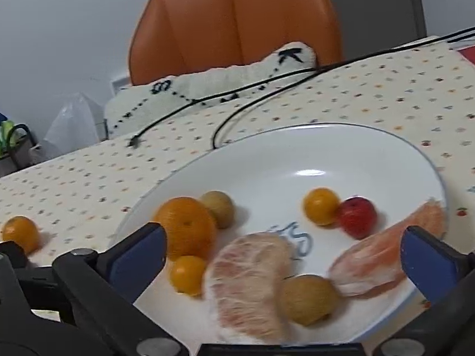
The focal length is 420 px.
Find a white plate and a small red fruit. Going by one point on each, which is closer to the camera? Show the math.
White plate: pixel (382, 152), depth ≈ 26.7 cm
Small red fruit: pixel (358, 216), depth ≈ 23.5 cm
Compare the depths: 23.5 < 26.7
Answer: small red fruit
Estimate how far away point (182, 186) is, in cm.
30.0
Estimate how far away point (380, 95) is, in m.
0.41
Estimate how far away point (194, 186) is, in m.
0.30
